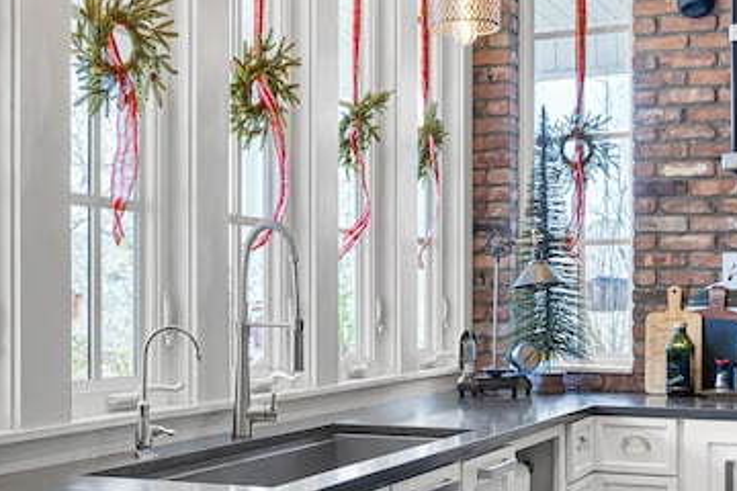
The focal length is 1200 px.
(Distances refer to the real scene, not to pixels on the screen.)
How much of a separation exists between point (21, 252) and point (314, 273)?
139 cm

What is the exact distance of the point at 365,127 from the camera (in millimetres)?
4190

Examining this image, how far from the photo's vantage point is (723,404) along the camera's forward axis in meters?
4.26

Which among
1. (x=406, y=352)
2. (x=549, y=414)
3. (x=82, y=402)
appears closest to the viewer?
(x=82, y=402)

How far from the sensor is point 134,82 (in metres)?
2.94

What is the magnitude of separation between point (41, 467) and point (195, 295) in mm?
721

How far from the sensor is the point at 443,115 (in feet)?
16.3

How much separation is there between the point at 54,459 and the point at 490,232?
9.20 feet

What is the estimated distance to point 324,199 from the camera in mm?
3837

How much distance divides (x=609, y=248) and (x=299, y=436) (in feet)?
7.23

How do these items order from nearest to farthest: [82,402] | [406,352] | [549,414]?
[82,402], [549,414], [406,352]

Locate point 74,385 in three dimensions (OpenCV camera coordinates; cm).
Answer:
(-69, 33, 278)

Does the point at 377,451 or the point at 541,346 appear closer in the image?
the point at 377,451

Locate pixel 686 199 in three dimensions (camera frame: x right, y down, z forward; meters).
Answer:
(1.27, -0.18, 4.78)

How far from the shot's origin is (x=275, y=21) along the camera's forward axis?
3720mm

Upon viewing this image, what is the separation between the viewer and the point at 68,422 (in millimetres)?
2649

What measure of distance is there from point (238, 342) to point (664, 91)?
249cm

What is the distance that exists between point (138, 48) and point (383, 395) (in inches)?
69.4

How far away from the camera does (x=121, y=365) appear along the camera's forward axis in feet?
9.77

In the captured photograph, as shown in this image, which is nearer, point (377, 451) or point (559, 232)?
point (377, 451)

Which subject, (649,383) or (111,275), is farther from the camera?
(649,383)

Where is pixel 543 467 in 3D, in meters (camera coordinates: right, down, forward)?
(0.56, 0.71, 3.77)

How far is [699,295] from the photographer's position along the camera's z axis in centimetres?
472
